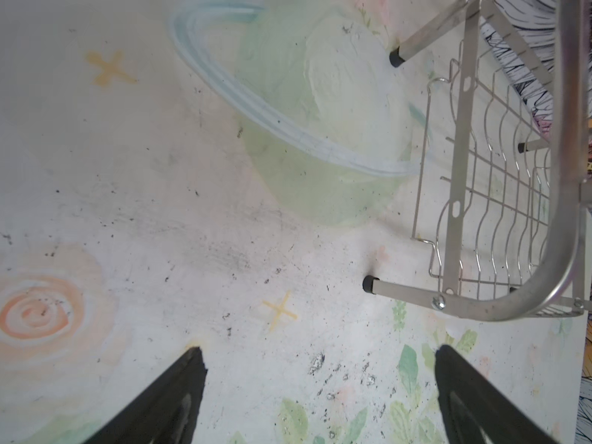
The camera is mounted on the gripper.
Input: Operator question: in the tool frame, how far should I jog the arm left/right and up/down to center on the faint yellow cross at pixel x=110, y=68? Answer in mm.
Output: left: 125 mm; up: 95 mm
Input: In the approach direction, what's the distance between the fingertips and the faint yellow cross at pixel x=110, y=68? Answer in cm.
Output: 10.9 cm
